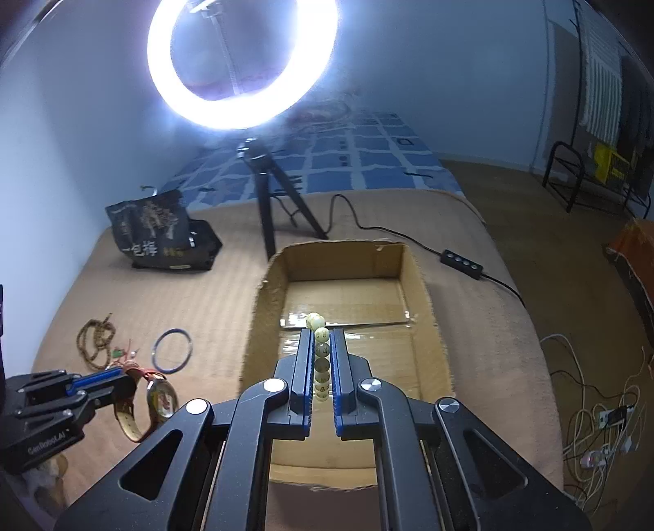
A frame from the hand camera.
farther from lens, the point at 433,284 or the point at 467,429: The point at 433,284.
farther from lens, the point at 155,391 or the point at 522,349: The point at 522,349.
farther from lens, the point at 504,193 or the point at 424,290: The point at 504,193.
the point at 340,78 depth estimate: 0.774 meters.
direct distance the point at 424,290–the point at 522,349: 0.174 meters.
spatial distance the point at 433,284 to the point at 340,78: 0.900 meters.
